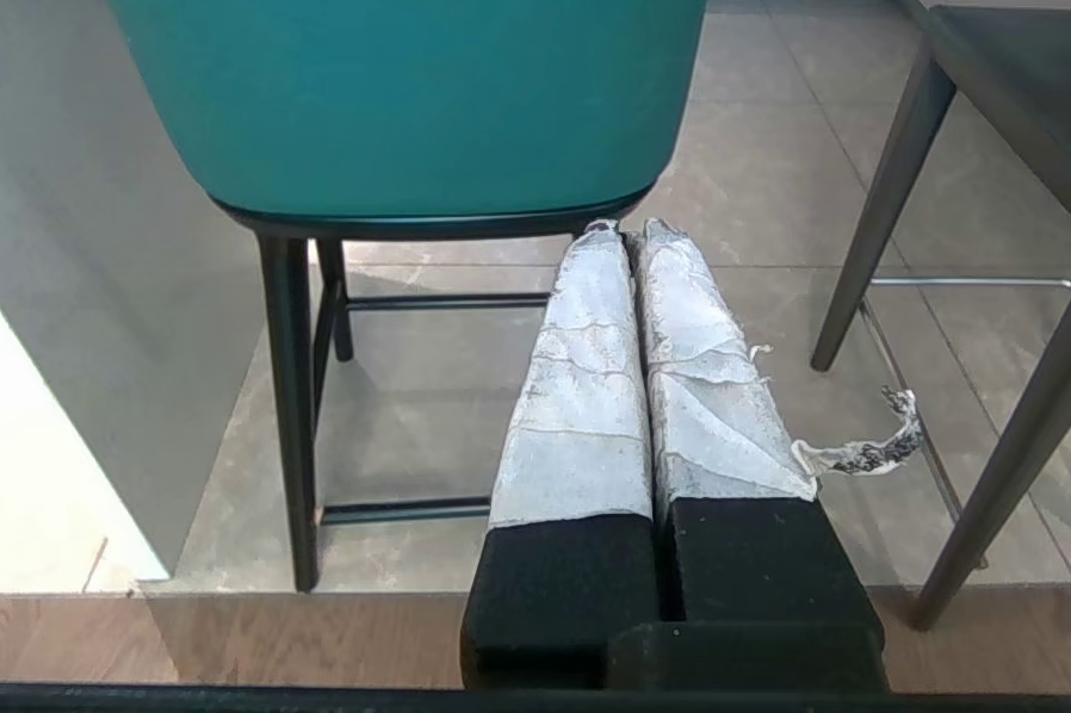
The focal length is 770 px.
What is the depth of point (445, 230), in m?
0.57
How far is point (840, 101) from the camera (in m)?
1.82
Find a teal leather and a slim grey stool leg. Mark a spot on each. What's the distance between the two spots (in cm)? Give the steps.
Teal leather: pixel (410, 17), depth ≈ 43.0 cm
Slim grey stool leg: pixel (930, 88), depth ≈ 86.1 cm
Difference across the image ≈ 50.9 cm
Depth difference = 86.1 - 43.0 = 43.1 cm
Total distance = √(difference across the image² + depth difference²) = √(50.9² + 43.1²) = 66.7 cm
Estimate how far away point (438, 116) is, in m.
0.49
